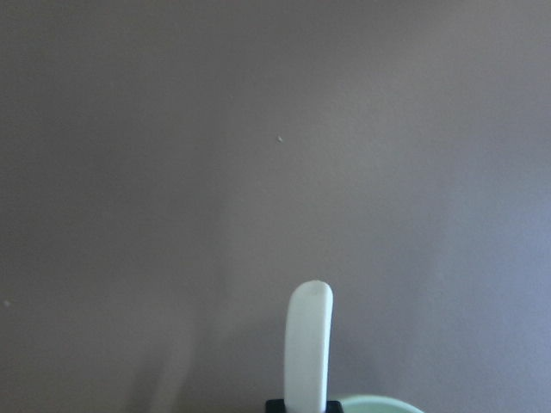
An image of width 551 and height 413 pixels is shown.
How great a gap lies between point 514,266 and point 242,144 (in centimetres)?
22.1

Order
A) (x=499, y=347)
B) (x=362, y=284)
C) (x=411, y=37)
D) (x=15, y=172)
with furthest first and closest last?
(x=411, y=37), (x=499, y=347), (x=362, y=284), (x=15, y=172)

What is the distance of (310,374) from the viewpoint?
5.94 inches

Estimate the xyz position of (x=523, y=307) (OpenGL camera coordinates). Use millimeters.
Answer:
(182, -73, -293)

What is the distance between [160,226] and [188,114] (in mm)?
70

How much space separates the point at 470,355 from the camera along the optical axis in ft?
0.89

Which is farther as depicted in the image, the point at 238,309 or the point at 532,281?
the point at 532,281

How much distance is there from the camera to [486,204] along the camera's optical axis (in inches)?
11.94

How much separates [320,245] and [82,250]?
13.8 cm

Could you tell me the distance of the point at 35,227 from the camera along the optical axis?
21.1cm

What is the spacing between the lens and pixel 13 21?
0.731 ft

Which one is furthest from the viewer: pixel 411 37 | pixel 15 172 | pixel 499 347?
pixel 411 37

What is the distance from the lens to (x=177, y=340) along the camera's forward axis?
8.70 inches

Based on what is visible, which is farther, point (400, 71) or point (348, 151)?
point (400, 71)

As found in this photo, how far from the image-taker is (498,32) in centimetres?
34.2

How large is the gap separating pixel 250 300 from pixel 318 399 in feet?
0.30

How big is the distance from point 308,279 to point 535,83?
274 millimetres

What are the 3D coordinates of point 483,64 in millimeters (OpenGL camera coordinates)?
(171, 120, -330)

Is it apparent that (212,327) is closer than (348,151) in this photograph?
Yes

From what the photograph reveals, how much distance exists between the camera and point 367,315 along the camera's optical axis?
25.5 cm

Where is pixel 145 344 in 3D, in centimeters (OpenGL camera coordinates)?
(-7.0, -7.3, -21.7)

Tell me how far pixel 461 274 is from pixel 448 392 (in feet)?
0.26

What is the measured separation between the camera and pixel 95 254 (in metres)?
0.22
